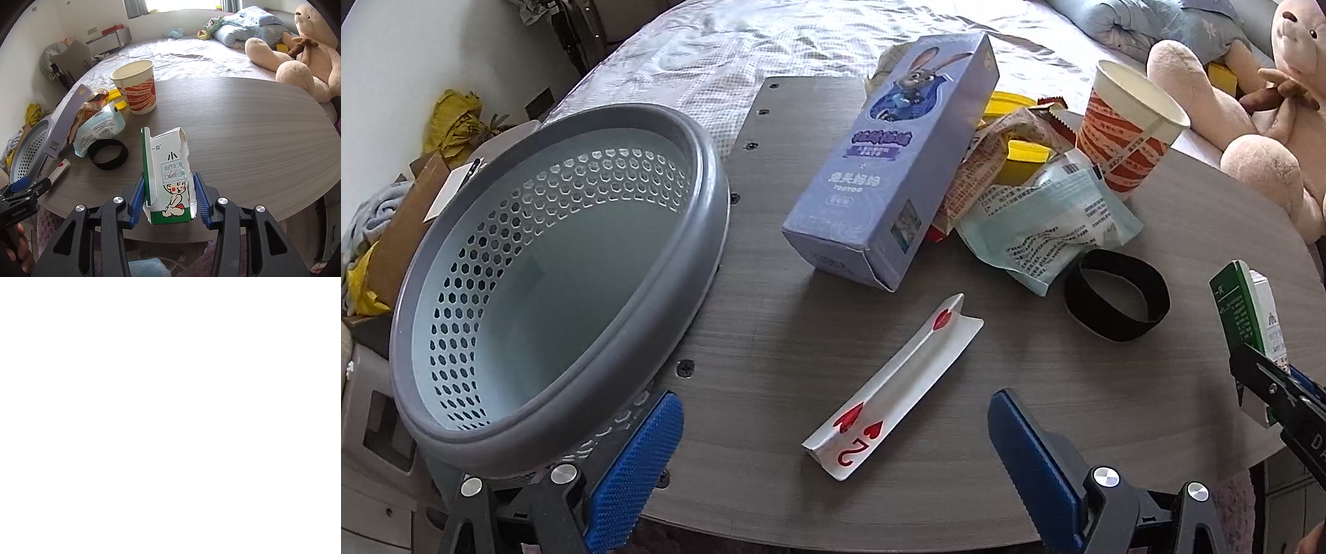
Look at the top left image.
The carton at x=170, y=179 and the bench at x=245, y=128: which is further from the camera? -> bench
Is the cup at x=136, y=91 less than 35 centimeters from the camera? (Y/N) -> Y
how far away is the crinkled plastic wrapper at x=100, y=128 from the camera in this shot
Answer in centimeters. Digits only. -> 17.8
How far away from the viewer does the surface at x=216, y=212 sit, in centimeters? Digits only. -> 6.8
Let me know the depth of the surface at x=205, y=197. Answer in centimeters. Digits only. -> 8.0
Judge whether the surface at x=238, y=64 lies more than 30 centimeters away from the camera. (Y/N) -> Y
